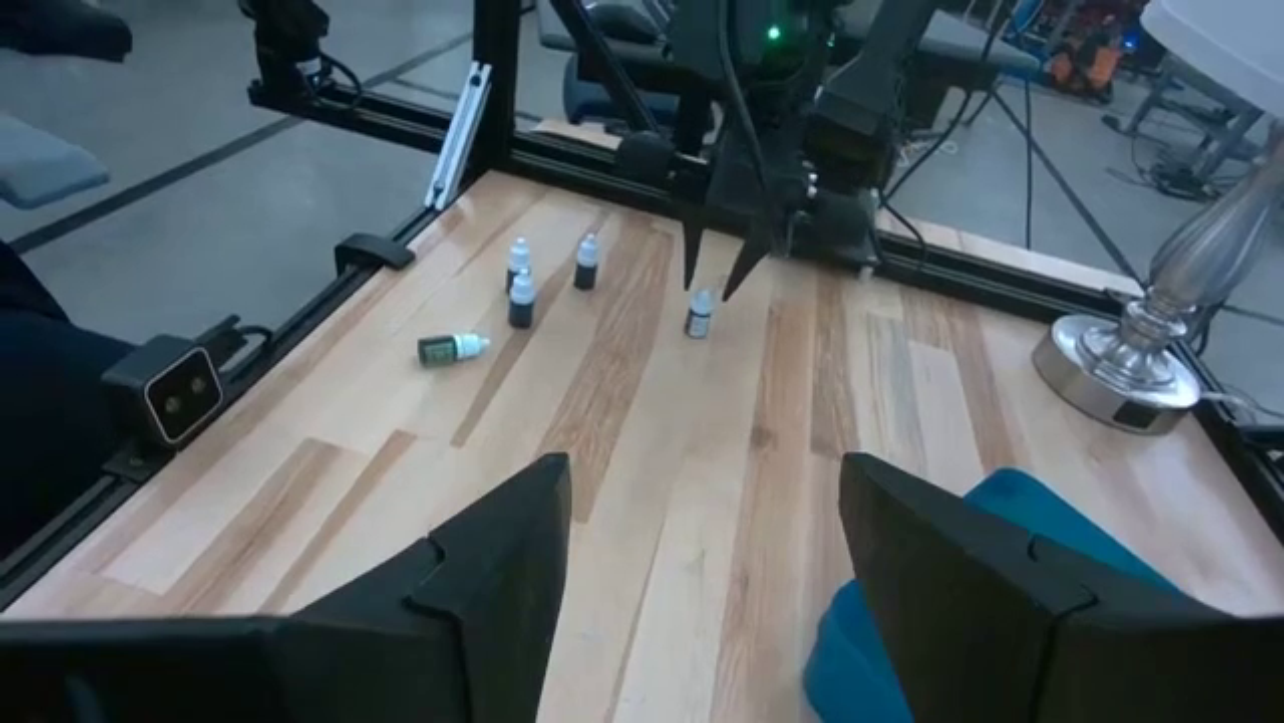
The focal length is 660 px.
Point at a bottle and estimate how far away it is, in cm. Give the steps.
Position in the image: (444, 350)
Edges: (418, 354), (487, 344)
Size in the image = √((487 − 418)² + (354 − 344)²) = 70 px
True size ≈ 4.8 cm
Distance from the camera = focal length × true size ÷ size in the image = 660 × 4.8 ÷ 70 = 45.3 cm
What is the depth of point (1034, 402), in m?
0.558
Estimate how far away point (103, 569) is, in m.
0.310
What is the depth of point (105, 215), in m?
1.862
